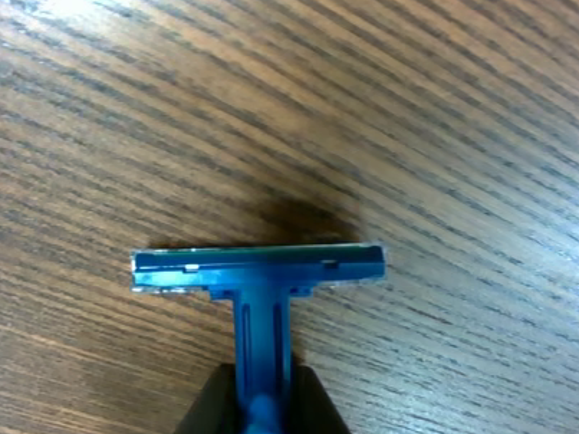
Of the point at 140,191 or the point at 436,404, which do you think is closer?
the point at 140,191

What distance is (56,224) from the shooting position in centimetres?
8.0

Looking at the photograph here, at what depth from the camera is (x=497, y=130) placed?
83 millimetres

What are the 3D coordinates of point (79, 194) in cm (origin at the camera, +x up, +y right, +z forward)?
(0.4, -3.6, 7.9)

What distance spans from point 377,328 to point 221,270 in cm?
3.6

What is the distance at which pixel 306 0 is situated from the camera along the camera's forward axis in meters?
0.072

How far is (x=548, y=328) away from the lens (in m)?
0.100

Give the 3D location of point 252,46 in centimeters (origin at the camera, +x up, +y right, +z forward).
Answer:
(2.7, -0.6, 7.3)

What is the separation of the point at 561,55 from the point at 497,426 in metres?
0.082

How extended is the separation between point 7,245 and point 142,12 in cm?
4.7

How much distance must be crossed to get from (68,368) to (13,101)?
5.3 cm

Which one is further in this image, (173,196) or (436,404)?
(436,404)

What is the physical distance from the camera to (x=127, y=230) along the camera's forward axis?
82mm

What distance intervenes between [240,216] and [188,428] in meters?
0.036

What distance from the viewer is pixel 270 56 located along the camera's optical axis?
0.074 meters

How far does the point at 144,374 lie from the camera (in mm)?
94

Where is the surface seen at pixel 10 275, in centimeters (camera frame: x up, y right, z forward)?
(-1.1, -5.1, 8.3)

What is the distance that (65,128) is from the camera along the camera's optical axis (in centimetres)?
7.4

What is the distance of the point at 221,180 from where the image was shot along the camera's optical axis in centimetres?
8.1
